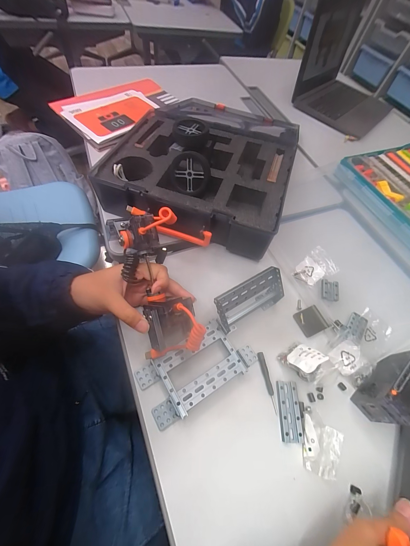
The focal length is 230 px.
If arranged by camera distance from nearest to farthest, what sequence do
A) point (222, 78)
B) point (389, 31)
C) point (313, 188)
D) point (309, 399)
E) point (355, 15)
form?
point (309, 399), point (313, 188), point (355, 15), point (222, 78), point (389, 31)

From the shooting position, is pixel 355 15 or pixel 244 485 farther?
pixel 355 15

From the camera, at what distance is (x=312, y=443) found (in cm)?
25.5

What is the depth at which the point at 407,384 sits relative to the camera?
0.26 metres

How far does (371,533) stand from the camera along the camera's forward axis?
19.5cm

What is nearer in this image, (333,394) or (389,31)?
(333,394)

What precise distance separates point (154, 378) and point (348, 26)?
1003mm

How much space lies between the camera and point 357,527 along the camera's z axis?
20.2cm

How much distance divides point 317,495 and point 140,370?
235mm

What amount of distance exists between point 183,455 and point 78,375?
0.24m

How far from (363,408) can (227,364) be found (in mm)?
180

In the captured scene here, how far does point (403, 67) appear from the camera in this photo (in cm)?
140.9

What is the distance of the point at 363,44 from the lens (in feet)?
5.13

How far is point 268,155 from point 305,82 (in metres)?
0.49

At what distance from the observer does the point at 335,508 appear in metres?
0.24

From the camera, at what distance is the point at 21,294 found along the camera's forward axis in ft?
0.91

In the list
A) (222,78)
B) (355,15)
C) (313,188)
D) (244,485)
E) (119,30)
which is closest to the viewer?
(244,485)

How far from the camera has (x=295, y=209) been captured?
0.45m

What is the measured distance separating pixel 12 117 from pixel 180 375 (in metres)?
1.76

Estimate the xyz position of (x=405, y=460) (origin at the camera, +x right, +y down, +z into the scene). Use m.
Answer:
(0.230, 0.216, 0.261)

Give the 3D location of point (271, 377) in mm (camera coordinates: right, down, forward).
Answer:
(87, 135, 295)

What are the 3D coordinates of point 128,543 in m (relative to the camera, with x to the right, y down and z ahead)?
(-0.104, 0.369, 0.310)

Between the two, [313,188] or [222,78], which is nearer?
[313,188]
